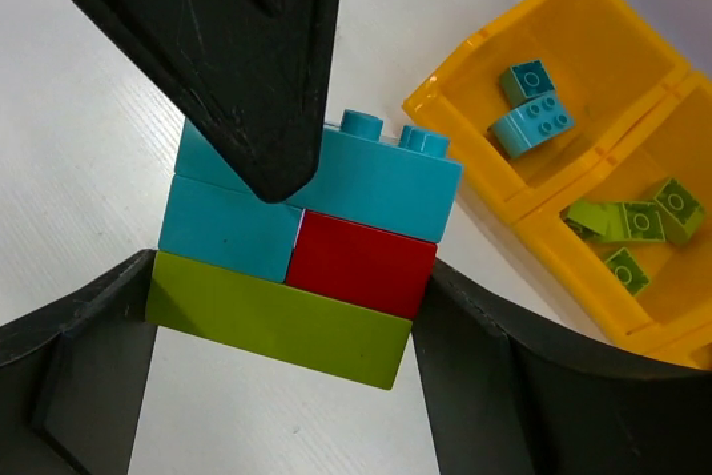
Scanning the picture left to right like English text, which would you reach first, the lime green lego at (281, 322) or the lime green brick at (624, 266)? the lime green lego
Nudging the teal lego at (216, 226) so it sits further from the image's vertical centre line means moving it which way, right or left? left
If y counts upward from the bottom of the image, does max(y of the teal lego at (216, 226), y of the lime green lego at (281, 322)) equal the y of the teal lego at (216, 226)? yes
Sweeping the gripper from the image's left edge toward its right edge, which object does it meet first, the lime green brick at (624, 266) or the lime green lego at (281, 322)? the lime green lego
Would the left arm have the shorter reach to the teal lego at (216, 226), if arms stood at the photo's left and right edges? yes
